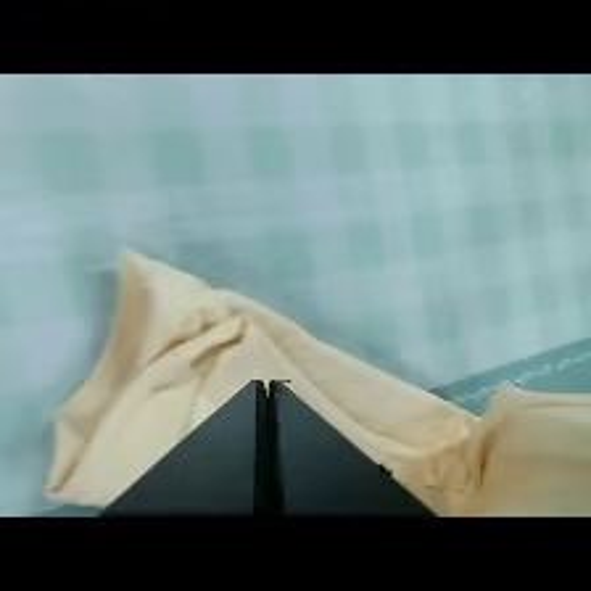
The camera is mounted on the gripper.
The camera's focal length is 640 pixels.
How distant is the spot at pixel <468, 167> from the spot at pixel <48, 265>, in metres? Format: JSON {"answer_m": 0.397}
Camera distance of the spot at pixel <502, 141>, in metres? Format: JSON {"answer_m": 0.629}
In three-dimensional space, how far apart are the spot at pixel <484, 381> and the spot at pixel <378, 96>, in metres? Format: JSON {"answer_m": 0.282}
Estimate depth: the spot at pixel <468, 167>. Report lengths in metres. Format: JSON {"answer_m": 0.601}
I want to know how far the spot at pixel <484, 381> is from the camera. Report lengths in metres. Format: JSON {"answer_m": 0.605}
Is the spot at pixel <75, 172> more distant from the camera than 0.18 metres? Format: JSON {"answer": true}
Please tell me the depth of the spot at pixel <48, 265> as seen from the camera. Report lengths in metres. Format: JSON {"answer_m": 0.401}
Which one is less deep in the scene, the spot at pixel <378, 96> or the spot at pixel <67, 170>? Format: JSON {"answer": "spot at pixel <67, 170>"}
